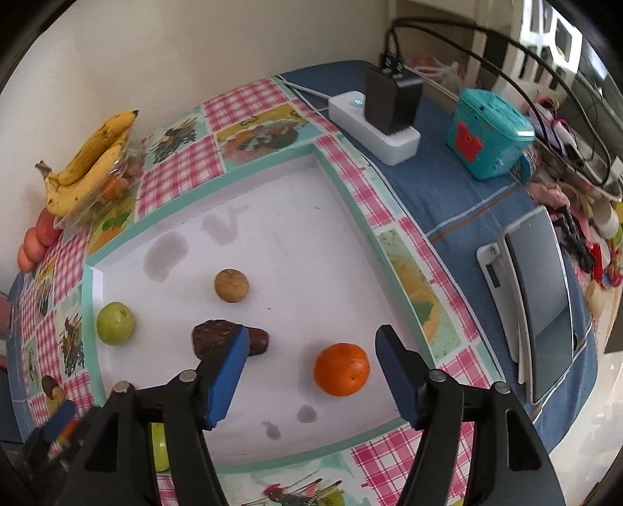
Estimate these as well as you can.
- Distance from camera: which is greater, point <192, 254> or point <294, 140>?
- I'd go with point <294, 140>.
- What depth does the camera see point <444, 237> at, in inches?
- About 7.3 inches.
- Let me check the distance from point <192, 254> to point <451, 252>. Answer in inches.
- 9.0 inches
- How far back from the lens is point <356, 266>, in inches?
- The camera is 7.1 inches from point <356, 266>.
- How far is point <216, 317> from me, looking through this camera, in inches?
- Looks like 7.0 inches.
